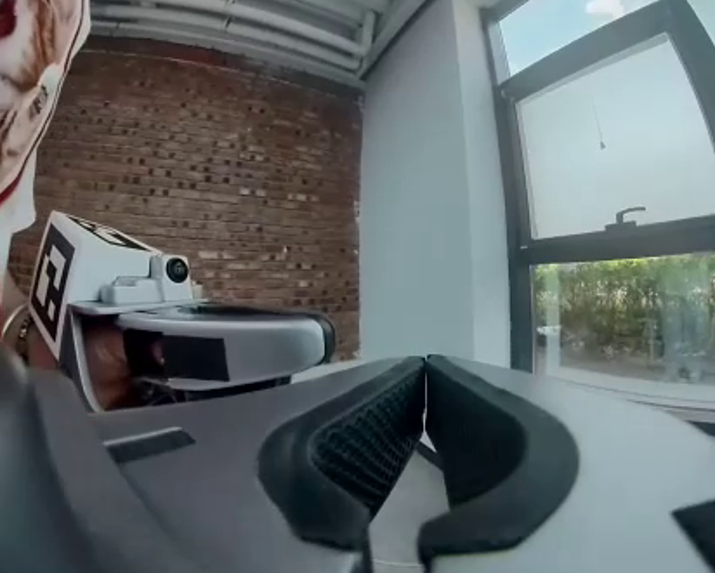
the depth at the point at column 483, row 52? Roughly is fine.
=> The depth is 0.95 m.
i need the depth for the point at column 556, row 363
Roughly is fine.
=> Its depth is about 0.97 m.
Identify the one closer to the camera: the point at column 221, row 209 or the point at column 639, row 148.
=> the point at column 639, row 148
Could you estimate how far the point at column 507, row 200 is from the camera? Roughly is fine.
=> About 1.01 m from the camera.
what depth is the point at column 491, row 44 at
Roughly is fine.
=> I'd say 0.93 m.
The point at column 245, row 16 is less than 3 m from camera, true?
=> Yes.
